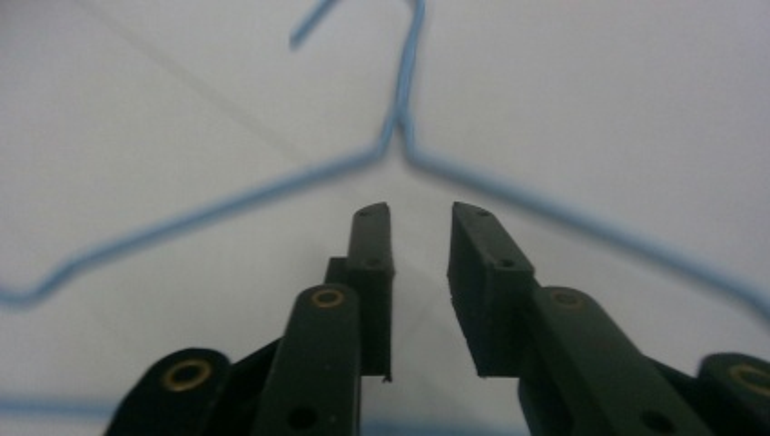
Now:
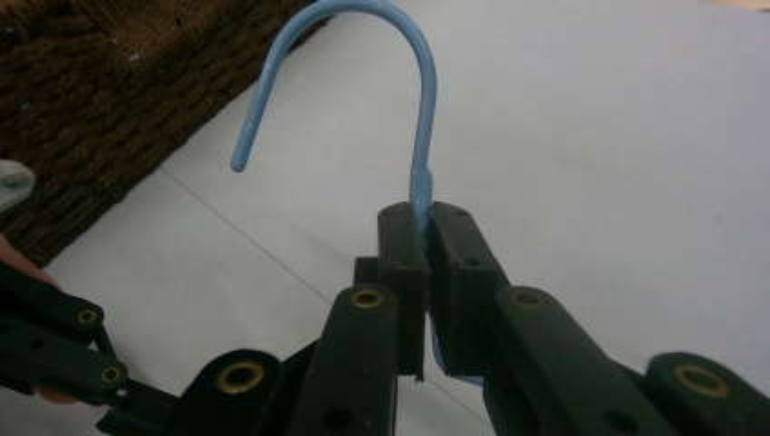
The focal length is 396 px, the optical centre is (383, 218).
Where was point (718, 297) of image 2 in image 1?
[632, 106]
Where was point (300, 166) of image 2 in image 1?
out of view
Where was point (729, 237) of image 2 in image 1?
[655, 51]
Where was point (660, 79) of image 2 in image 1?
out of view
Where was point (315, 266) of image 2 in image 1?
[211, 65]
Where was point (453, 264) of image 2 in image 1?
on the gripper
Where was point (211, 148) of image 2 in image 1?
out of view
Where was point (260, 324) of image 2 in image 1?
[143, 124]
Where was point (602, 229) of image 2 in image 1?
[531, 39]
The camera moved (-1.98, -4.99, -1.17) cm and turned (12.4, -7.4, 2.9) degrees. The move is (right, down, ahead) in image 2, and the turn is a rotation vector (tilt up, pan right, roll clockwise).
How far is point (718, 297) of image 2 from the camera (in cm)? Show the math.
Match in image 1: (632, 106)
Lens distortion: small
Without the rotation = (632, 106) rotated by (-12.4, 7.4, -2.9) degrees = (693, 174)
Shift in y = 174 - 297 = -123 px
Pixels from centre = 174 - 218 = -44 px
Depth = (focal length * move down - pixels from centre * move ahead) / shift = (396 * (-4.99) - (-44) * (-1.17)) / (-123) = (-1976.04 - 51.48) / (-123) = -2027.52 / (-123) = 16.5 cm
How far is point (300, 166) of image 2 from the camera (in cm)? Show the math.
Match in image 1: out of view, so can't triangulate
Estimated depth ~ 24.6 cm
